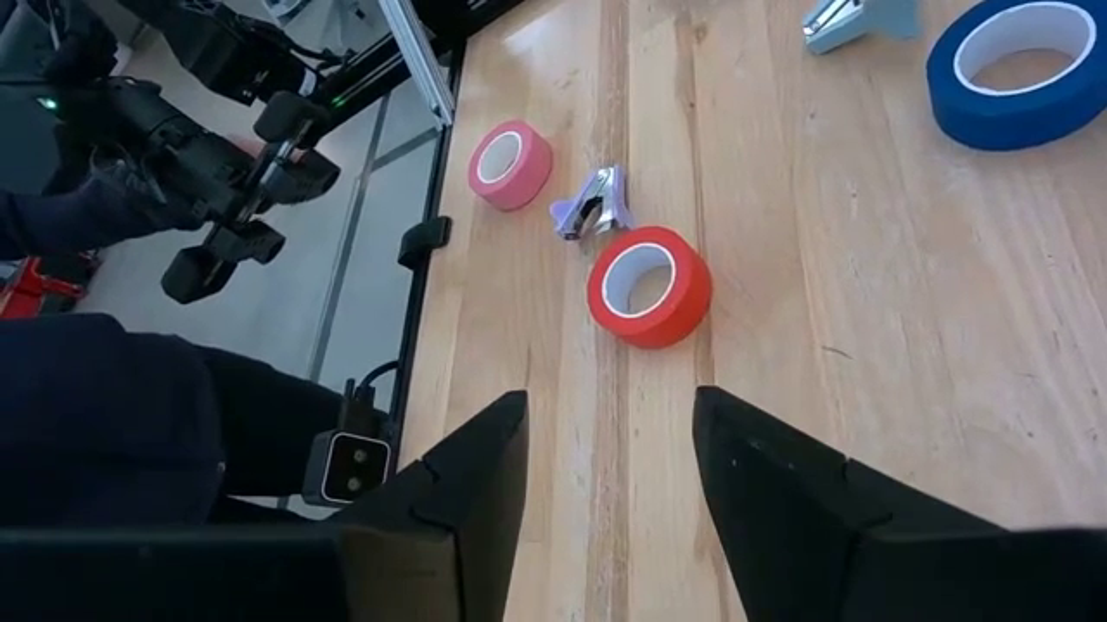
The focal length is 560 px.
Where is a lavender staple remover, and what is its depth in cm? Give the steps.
Pixel: (592, 206)
Endpoints: (550, 212), (624, 195)
Size in the image = √((624 - 550)² + (212 - 195)²) = 76 px
Physical size ≈ 4.6 cm
Distance from the camera = focal length × physical size / size in the image = 560 × 4.6 / 76 = 33.9 cm
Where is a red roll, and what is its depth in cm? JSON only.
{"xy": [649, 285], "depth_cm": 29.9}
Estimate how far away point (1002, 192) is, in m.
0.222
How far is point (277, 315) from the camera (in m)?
2.494
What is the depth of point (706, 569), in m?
0.239
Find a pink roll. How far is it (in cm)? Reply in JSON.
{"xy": [511, 165], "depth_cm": 39.9}
